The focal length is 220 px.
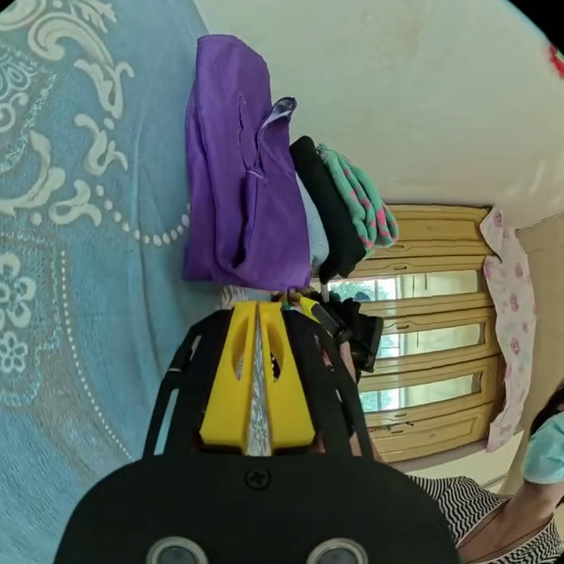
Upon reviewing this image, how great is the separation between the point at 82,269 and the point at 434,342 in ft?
5.551

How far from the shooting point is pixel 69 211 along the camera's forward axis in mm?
81

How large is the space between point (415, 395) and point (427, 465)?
62.7cm

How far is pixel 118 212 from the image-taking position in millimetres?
124

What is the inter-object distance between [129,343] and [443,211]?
71.13 inches

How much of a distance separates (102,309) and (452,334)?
1759mm

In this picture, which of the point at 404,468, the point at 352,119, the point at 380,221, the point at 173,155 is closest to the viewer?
the point at 173,155

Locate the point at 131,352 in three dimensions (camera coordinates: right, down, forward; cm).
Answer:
(-10.1, 4.6, 12.1)

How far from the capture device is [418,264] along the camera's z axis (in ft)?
4.203

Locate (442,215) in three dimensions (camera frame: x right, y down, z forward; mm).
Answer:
(1127, -486, 1299)

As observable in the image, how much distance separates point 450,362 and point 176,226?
175.4 cm

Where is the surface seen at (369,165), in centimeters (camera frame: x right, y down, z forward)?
(44.0, -58.1, 98.4)

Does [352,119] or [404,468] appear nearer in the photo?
[352,119]

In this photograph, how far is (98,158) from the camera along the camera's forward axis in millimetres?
100

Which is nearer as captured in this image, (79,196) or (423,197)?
(79,196)

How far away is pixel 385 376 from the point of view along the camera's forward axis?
1.291m

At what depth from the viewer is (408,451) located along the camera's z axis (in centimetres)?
116.6

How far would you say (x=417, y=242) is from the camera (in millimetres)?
1295

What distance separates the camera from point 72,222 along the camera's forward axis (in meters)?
0.084

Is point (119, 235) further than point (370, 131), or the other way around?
point (370, 131)

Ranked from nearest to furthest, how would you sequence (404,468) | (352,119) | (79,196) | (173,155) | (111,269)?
(79,196)
(111,269)
(173,155)
(352,119)
(404,468)

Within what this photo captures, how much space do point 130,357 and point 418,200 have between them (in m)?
1.762

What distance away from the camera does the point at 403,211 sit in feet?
4.385
